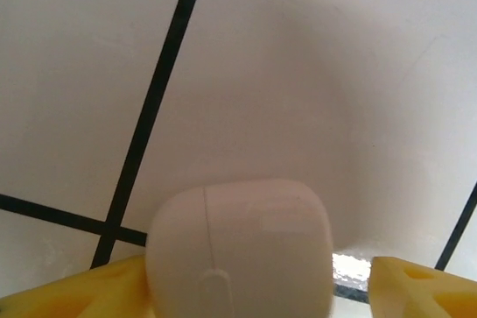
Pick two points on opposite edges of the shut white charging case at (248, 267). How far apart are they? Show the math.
Actual size ≈ 4.0 cm
Opposite edges: (147, 276), (330, 261)
Size in pixels = √((330 - 147)² + (276 - 261)²) = 184 px
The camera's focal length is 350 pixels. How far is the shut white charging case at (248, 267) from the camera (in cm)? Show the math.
Distance from the camera = focal length × actual size / size in pixels = 350 × 4.0 / 184 = 7.6 cm
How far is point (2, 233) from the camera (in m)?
0.087
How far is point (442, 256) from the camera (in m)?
0.110
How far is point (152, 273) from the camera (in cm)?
7.3
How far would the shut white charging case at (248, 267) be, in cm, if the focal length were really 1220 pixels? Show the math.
Distance from the camera = focal length × actual size / size in pixels = 1220 × 4.0 / 184 = 26.5 cm
